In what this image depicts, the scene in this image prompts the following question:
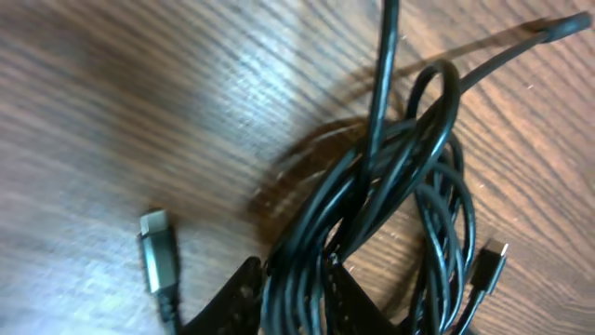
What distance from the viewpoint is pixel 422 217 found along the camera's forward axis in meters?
0.137

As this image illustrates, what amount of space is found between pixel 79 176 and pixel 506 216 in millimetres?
207

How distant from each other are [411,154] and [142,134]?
0.089 meters

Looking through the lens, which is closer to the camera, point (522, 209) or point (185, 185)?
point (185, 185)

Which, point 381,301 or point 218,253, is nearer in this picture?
point 218,253

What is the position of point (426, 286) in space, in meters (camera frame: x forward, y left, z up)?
(0.146, -0.062, -0.057)

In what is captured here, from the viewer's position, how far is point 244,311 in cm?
6.8

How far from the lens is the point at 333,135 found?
0.122 m

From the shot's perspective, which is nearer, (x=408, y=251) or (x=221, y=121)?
(x=221, y=121)

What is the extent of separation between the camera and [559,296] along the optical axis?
0.707 ft

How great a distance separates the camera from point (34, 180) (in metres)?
0.091

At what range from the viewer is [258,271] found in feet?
0.295

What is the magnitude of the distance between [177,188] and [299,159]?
4.7 centimetres

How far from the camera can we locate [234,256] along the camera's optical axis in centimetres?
12.0

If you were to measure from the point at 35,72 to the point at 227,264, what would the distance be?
0.088 m

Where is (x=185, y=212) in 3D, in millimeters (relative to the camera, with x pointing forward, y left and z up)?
(109, 41, -16)

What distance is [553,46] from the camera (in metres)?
0.154
